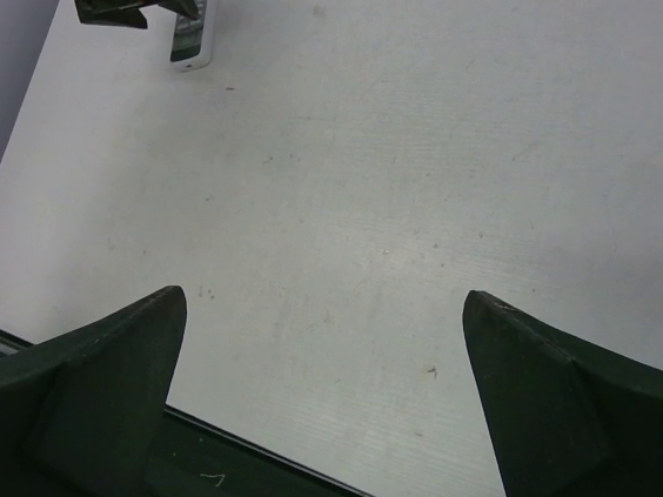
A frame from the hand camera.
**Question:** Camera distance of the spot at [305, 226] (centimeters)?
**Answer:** 44.1 centimeters

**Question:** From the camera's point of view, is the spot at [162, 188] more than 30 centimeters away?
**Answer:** yep

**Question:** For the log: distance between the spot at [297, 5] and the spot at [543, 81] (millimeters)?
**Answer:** 279 millimeters

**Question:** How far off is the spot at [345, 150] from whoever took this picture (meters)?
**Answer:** 0.440 meters

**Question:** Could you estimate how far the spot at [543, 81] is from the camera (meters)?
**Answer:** 0.378 meters

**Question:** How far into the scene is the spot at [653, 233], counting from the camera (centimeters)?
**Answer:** 32.5 centimeters

